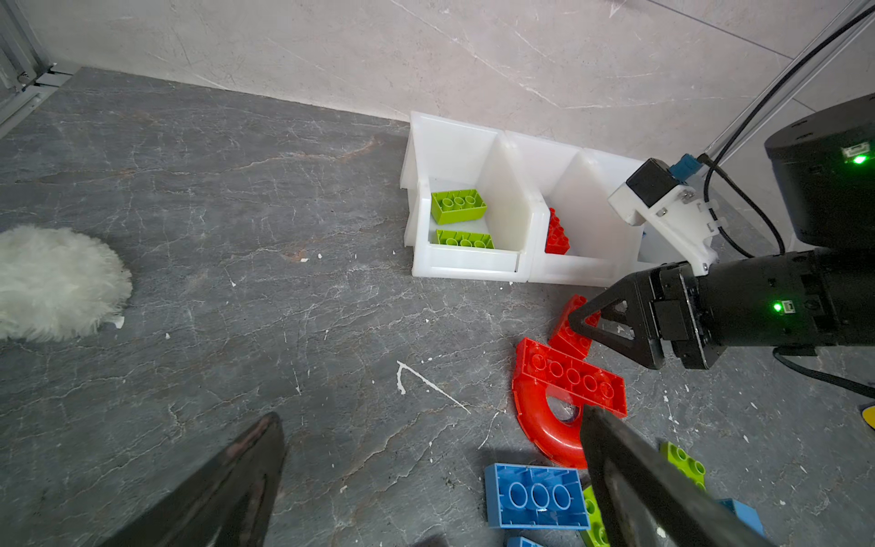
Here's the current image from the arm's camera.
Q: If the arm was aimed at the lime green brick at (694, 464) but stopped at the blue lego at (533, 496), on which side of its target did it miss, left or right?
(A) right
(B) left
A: (B)
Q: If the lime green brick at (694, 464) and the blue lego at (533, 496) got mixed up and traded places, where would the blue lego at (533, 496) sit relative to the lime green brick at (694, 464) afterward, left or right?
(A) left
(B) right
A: (B)
